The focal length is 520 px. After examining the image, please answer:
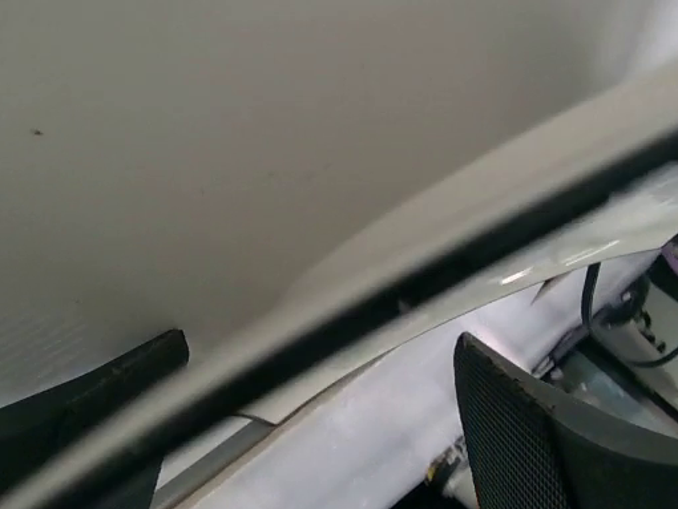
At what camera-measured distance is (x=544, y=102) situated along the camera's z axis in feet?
0.633

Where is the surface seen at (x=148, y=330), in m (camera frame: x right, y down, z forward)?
(-0.049, 0.020, 0.133)

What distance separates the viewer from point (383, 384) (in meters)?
0.298

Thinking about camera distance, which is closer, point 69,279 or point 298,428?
point 69,279

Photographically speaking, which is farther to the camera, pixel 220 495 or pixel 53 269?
pixel 220 495

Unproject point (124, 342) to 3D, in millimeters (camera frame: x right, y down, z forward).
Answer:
(-54, 22, 131)

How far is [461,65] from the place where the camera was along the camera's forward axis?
0.476 ft

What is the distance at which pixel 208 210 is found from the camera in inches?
4.70

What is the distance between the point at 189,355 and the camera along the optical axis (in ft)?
0.488

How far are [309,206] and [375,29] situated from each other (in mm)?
47

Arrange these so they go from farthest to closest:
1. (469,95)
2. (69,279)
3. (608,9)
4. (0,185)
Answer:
(608,9) → (469,95) → (69,279) → (0,185)

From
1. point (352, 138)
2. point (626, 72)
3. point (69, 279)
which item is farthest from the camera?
point (626, 72)

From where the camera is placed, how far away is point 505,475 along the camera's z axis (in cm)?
9.6

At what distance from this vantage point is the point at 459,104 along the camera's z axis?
15.7cm

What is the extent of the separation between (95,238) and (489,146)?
136mm

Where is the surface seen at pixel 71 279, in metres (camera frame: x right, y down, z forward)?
(-0.056, 0.005, 0.108)

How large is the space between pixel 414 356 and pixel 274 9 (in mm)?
237

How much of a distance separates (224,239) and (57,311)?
0.132ft

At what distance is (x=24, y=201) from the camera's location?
9.1 centimetres

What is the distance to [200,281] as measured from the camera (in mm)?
134

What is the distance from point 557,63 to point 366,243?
90 millimetres

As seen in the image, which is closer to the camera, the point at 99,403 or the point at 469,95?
the point at 99,403

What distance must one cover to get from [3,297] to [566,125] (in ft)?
0.677
